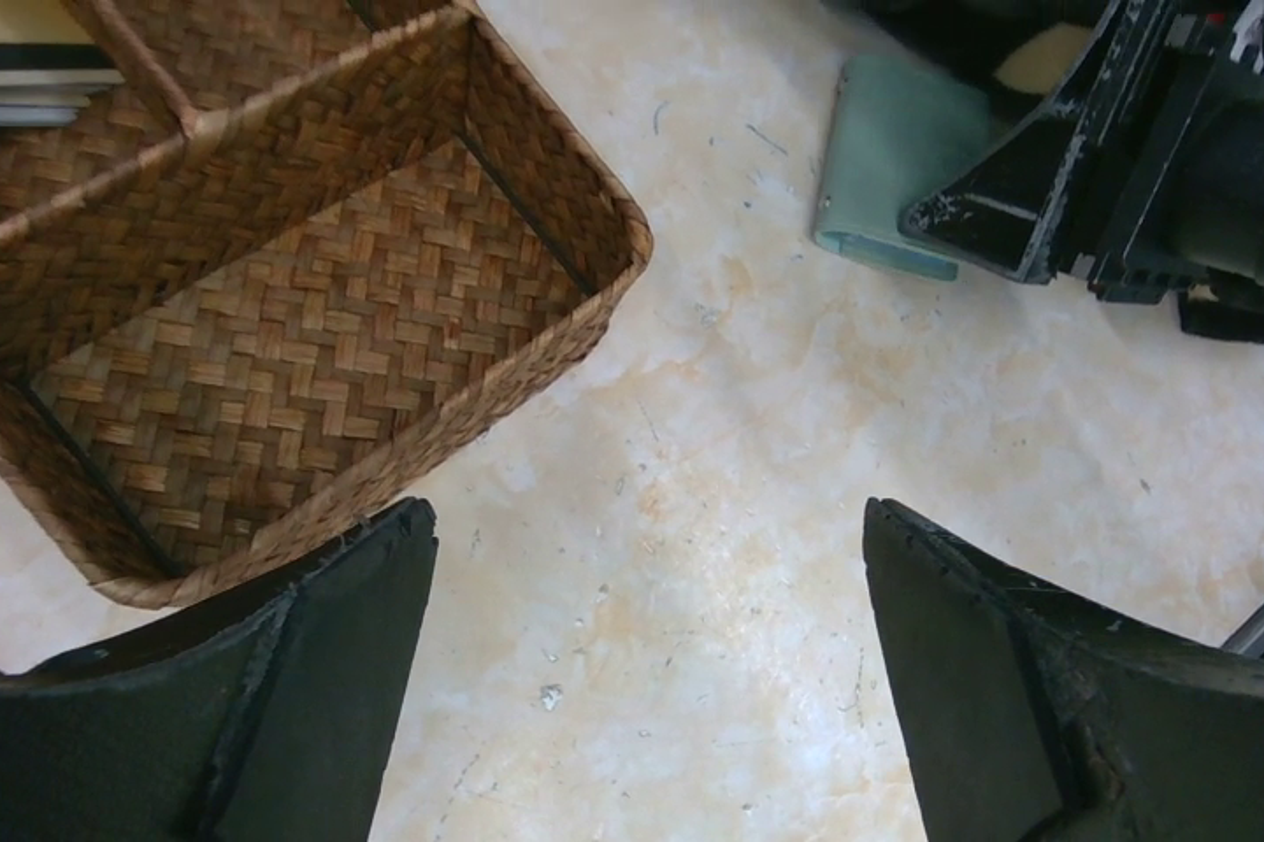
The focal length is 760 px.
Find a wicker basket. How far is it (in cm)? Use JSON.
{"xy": [213, 346], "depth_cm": 27.8}
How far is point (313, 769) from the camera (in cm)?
9.5
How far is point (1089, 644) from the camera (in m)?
0.08
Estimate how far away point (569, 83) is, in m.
0.35
